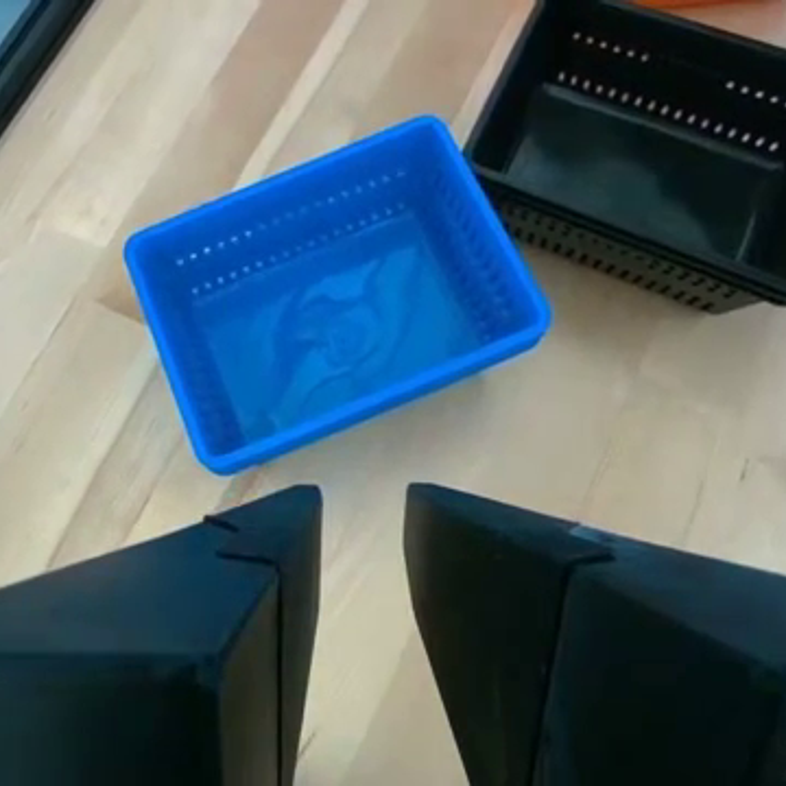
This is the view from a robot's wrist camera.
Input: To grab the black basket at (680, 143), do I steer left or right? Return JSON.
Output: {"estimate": "right"}
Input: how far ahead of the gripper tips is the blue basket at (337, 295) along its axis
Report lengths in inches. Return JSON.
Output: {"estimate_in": 10.5}
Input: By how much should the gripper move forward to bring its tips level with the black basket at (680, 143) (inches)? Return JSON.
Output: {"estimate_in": 12.2}
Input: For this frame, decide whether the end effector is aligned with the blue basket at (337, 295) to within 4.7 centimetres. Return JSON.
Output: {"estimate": true}
